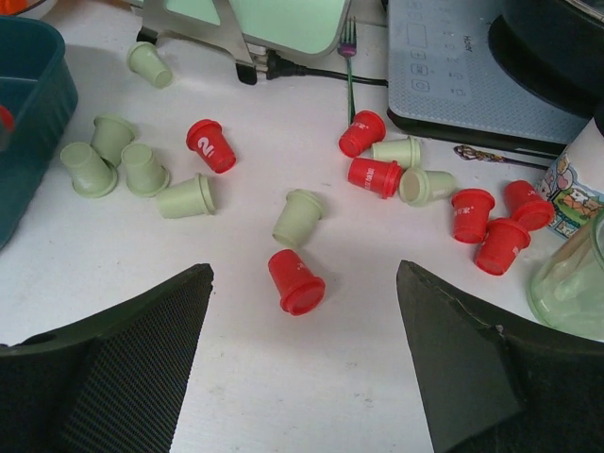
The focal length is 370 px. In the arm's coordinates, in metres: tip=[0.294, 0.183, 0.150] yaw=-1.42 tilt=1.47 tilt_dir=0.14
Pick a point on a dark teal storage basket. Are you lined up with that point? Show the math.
Dark teal storage basket: pixel (39, 92)
Spot straight below the gripper: (285, 362)
Error right in the picture ≈ -0.207 m
Error up in the picture ≈ 0.191 m
Picture right, in the arm's axes = (cos(yaw), sin(yaw)) = (cos(-1.42), sin(-1.42)) = (0.150, -0.989)
Picture up, in the arm's axes = (-sin(yaw), cos(yaw)) = (0.989, 0.150)
Move = error right × picture right + error up × picture up = -0.207 × (0.150, -0.989) + 0.191 × (0.989, 0.150) = (0.158, 0.233) m
Goal = tip + move = (0.294, 0.183) + (0.158, 0.233) = (0.452, 0.416) m
Length of the move = √(0.158² + 0.233²) = 0.282 m
Lined up (within 0.02 m)? 0.282 ≥ 0.02, so no
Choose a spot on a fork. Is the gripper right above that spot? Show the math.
Fork: pixel (346, 47)
Spot straight below the gripper: (285, 362)
Error right in the picture ≈ 0.066 m
Error up in the picture ≈ 0.373 m
Picture right, in the arm's axes = (cos(yaw), sin(yaw)) = (cos(-1.42), sin(-1.42)) = (0.150, -0.989)
Picture up, in the arm's axes = (-sin(yaw), cos(yaw)) = (0.989, 0.150)
Move = error right × picture right + error up × picture up = 0.066 × (0.150, -0.989) + 0.373 × (0.989, 0.150) = (0.379, -0.009) m
Goal = tip + move = (0.294, 0.183) + (0.379, -0.009) = (0.673, 0.174) m
Length of the move = √(0.379² + (-0.009)²) = 0.379 m
Lined up (within 0.02 m)? 0.379 ≥ 0.02, so no
